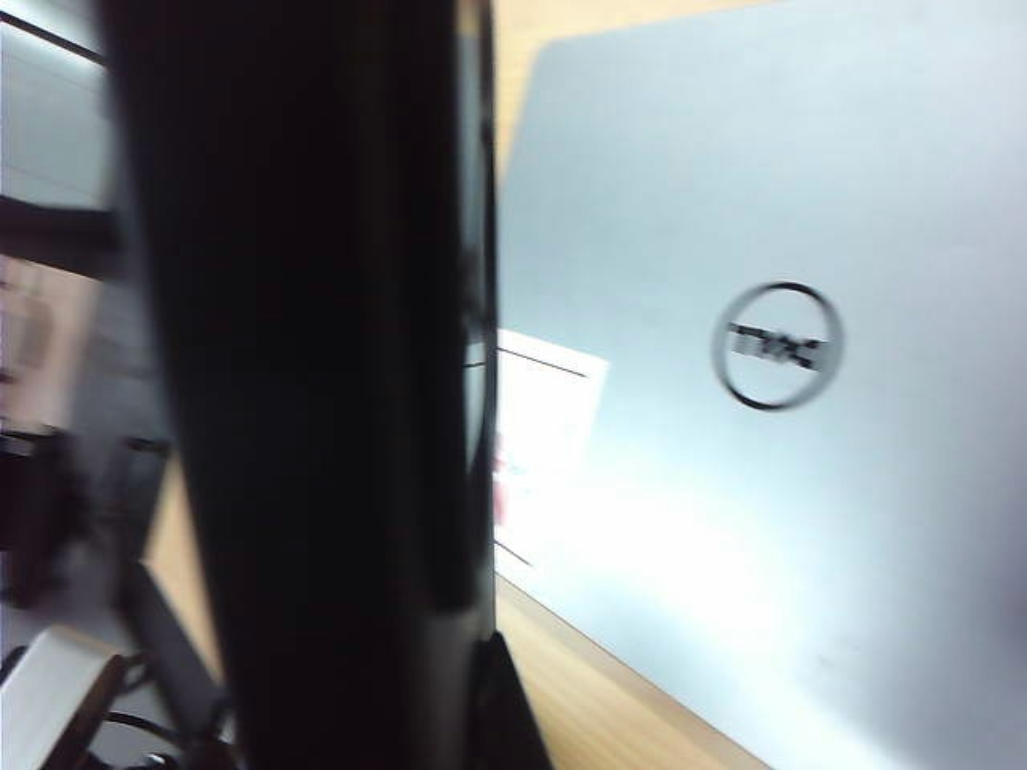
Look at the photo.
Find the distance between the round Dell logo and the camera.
About 8.8 in.
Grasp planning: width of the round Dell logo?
About 1.6 in.
